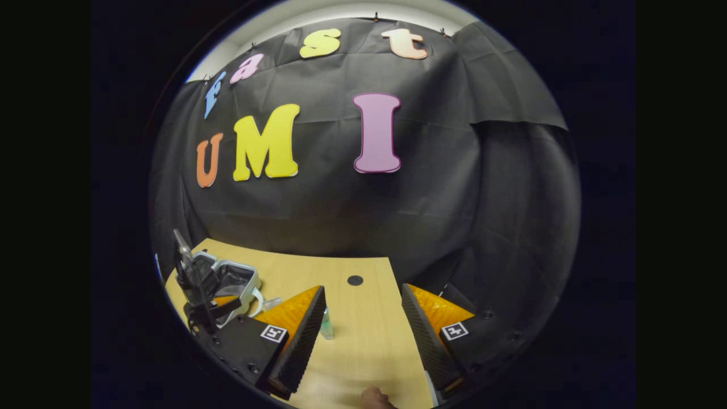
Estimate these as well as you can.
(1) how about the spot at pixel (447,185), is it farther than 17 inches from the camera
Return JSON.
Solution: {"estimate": true}
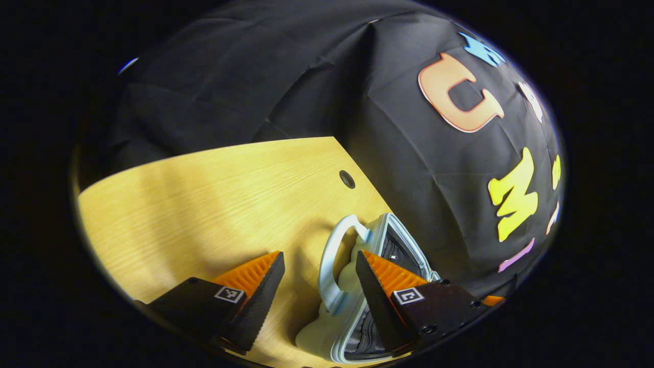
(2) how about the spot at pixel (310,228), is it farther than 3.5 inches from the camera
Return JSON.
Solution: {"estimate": true}
